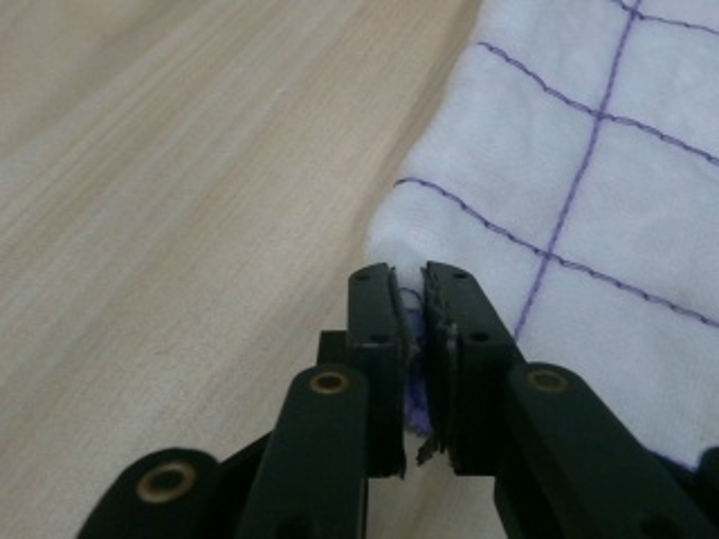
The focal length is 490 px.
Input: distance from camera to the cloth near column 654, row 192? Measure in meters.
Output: Close to 0.110 m.
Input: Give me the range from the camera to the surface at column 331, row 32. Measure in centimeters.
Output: Roughly 13.8 cm from the viewpoint.
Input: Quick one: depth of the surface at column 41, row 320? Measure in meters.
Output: Somewhere near 0.111 m.
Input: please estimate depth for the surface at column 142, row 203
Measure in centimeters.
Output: Roughly 12.0 cm.
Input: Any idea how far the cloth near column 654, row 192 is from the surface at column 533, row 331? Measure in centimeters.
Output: About 4.6 cm.
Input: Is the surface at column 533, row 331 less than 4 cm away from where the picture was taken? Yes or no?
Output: No
